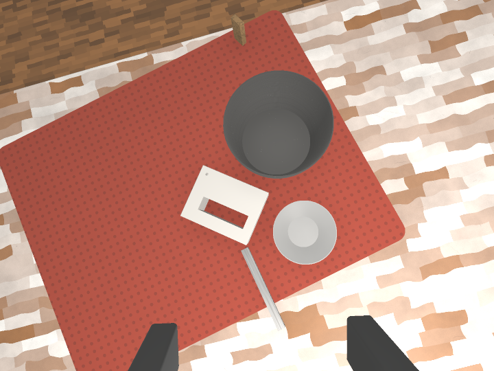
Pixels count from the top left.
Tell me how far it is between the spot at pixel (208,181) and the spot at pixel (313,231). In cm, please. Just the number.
17.2
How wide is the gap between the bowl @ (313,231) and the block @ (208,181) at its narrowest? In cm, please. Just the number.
2.3
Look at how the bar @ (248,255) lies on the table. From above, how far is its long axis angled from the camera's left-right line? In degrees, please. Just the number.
64
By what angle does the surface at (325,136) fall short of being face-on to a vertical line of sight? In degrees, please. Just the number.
82
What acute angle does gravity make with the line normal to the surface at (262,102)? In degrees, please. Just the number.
75
